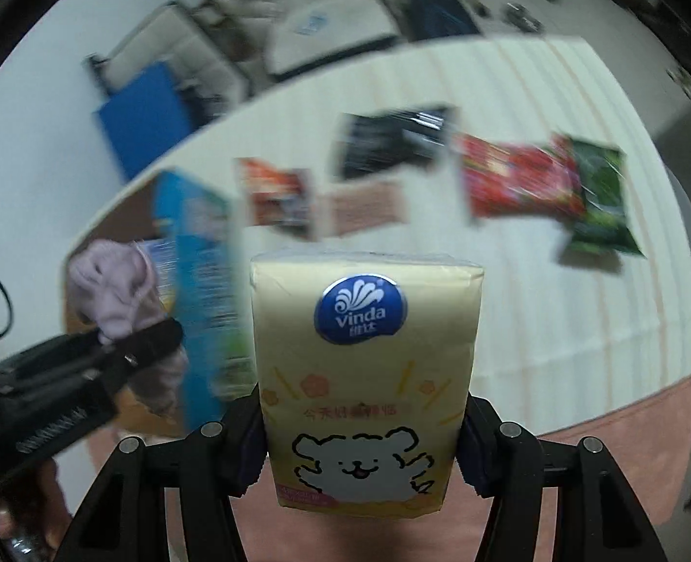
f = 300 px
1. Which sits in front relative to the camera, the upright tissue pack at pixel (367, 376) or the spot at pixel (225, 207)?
That would be the upright tissue pack at pixel (367, 376).
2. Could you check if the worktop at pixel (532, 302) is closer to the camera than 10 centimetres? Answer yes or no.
No
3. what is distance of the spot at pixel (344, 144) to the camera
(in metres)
Close to 0.317 metres.
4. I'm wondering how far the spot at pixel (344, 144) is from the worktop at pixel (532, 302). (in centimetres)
My estimate is 26.2 centimetres.
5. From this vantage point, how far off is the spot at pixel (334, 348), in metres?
Roughly 0.077 metres from the viewpoint.
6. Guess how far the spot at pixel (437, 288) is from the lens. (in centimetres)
Depth: 7.5 centimetres.
